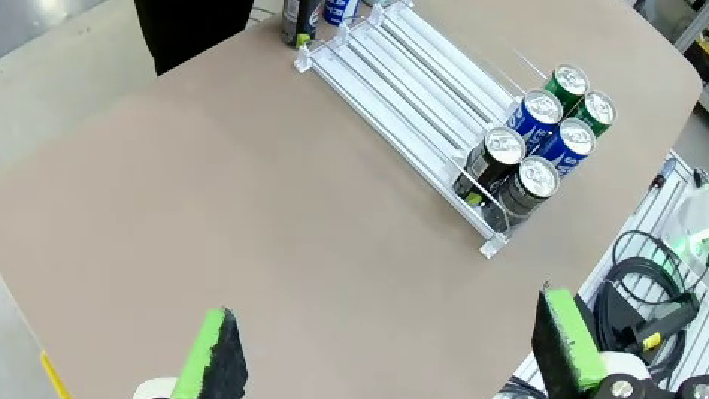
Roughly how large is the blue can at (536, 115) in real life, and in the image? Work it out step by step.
Physical span ≈ 6.3 cm
Edges: (519, 133), (555, 97)
Apparent span = √((555 − 519)² + (133 − 97)²) = 51 px
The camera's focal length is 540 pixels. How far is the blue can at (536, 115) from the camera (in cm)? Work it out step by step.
Distance = focal length × physical span / apparent span = 540 × 6.3 / 51 = 66.7 cm
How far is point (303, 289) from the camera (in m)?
0.605
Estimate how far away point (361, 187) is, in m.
0.685
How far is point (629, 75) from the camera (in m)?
0.910
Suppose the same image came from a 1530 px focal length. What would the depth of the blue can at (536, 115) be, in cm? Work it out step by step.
Distance = focal length × physical span / apparent span = 1530 × 6.3 / 51 = 189.0 cm
